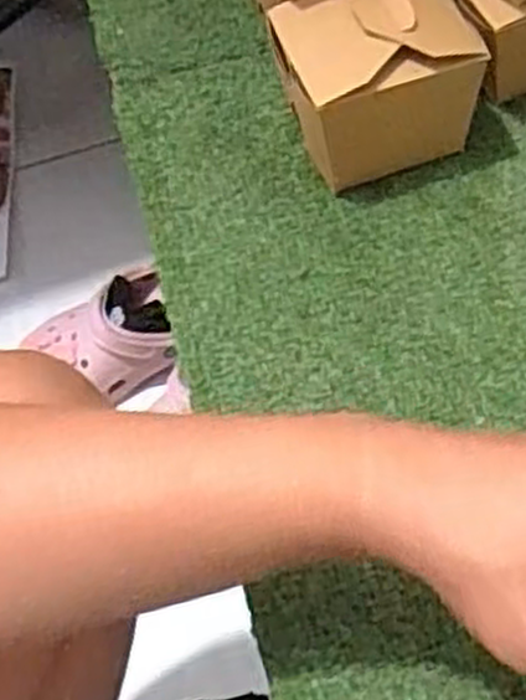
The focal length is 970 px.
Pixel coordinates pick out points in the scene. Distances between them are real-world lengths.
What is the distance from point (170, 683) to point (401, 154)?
508 mm

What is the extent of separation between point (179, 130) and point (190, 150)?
0.061 ft

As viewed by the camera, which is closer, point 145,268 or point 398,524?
point 398,524

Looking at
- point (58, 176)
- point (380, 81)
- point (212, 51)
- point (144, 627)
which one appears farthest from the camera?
point (58, 176)

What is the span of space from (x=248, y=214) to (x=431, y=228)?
103mm

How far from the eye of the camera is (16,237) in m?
1.167

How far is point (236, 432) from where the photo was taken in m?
0.354

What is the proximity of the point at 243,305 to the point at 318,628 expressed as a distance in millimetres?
165

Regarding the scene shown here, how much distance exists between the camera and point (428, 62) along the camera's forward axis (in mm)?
478

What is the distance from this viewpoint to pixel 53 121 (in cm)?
115.2

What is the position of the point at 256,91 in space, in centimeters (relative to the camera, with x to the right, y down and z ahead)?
(-0.5, -16.2, 59.8)

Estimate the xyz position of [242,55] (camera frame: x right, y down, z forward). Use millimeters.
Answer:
(-14, -192, 619)

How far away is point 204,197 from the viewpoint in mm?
557

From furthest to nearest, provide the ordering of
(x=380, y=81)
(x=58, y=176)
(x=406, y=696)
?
1. (x=58, y=176)
2. (x=380, y=81)
3. (x=406, y=696)

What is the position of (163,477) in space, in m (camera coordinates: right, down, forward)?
(-0.032, 0.041, 0.343)

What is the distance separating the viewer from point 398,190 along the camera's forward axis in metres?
0.550

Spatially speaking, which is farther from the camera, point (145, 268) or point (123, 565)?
point (145, 268)

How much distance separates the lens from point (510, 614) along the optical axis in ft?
1.027

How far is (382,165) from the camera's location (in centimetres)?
54.0

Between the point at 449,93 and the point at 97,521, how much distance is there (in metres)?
0.285

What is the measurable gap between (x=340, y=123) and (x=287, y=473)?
0.225 m

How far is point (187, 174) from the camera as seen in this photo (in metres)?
0.569

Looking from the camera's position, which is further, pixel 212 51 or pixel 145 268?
pixel 145 268
